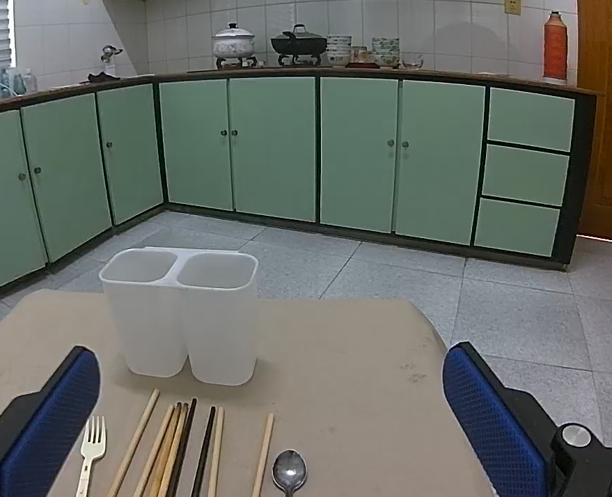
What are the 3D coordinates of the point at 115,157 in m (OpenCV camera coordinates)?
(-0.944, -0.449, 1.951)

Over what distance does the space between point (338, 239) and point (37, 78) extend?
186.2 centimetres

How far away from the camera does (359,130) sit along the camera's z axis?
71.11 inches

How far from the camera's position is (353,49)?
1.828 meters

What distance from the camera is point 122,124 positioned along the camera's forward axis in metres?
1.958

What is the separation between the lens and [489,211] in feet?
5.628

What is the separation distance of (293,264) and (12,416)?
68.24 inches

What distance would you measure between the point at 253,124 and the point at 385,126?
647mm

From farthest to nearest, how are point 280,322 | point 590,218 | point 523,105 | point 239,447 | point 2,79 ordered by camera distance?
1. point 590,218
2. point 2,79
3. point 523,105
4. point 280,322
5. point 239,447

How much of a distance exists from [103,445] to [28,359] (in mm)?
182

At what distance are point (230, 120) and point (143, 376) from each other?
5.896 feet

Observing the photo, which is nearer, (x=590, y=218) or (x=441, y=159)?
(x=441, y=159)

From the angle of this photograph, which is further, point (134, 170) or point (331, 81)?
point (134, 170)

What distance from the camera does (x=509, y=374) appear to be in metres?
1.129

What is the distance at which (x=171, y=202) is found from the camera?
2395 millimetres

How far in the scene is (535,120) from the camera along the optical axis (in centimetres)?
148.7

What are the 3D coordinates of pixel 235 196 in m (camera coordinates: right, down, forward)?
(-0.366, -0.270, 2.202)

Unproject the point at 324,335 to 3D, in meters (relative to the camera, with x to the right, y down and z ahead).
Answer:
(0.023, 0.104, 0.504)

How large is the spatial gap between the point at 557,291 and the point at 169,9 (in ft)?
9.267

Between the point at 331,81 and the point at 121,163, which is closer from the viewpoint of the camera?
the point at 331,81

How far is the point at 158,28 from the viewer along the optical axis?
2.568 m

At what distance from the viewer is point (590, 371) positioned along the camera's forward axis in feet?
3.586

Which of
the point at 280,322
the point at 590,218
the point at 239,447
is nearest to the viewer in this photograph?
the point at 239,447
